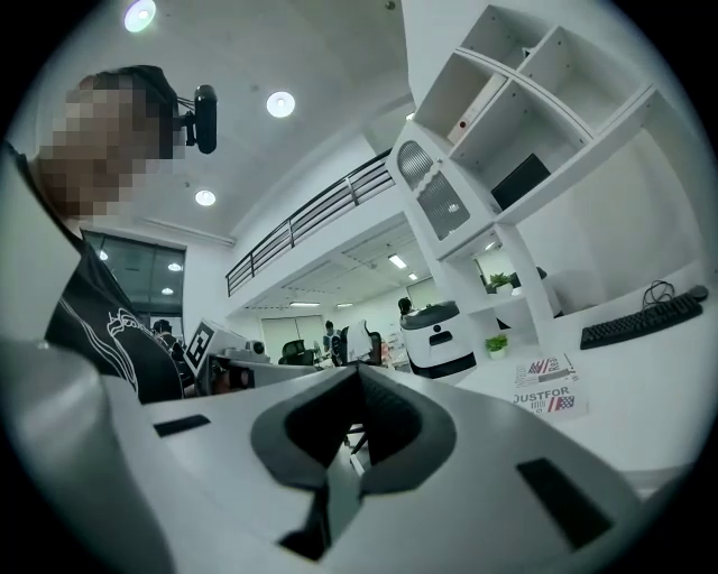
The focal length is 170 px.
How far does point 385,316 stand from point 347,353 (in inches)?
131.99

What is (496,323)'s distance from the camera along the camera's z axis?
664 mm

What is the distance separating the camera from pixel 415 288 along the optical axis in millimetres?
4920

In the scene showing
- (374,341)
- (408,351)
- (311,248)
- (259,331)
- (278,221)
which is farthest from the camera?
(259,331)

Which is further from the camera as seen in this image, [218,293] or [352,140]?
[218,293]

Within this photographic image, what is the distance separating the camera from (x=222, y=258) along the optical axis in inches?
172.58

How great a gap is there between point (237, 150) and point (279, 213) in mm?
1706

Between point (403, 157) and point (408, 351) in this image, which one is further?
point (408, 351)

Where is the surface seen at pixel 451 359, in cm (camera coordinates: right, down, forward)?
(63.4, 51.6, 102.7)

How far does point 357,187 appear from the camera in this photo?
8.550ft

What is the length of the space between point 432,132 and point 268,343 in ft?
19.030

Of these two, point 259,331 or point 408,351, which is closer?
point 408,351

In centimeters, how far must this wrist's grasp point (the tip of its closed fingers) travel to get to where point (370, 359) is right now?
162.7

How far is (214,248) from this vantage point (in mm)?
4214

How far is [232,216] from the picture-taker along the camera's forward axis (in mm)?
3969

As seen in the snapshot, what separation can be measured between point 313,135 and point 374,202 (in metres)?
2.291

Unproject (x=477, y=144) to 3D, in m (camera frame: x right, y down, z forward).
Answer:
(0.453, -0.539, 0.459)

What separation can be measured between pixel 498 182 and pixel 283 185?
446.7cm

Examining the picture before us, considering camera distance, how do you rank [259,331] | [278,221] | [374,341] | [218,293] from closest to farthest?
[374,341], [278,221], [218,293], [259,331]

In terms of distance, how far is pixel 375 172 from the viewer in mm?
2550

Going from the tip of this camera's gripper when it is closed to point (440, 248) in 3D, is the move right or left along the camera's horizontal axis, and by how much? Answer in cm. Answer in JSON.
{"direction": "right", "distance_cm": 35.4}

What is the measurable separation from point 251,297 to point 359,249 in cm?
261.9

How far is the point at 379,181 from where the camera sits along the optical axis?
247.5 cm

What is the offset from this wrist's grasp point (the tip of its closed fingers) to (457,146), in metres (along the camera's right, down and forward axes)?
(0.372, -0.569, 0.369)

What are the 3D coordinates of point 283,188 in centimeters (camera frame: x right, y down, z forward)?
(-188.7, -238.0, 369.7)

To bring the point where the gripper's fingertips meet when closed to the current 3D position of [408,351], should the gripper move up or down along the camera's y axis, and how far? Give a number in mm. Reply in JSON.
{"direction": "down", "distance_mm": 472}

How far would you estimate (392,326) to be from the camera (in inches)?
189.60
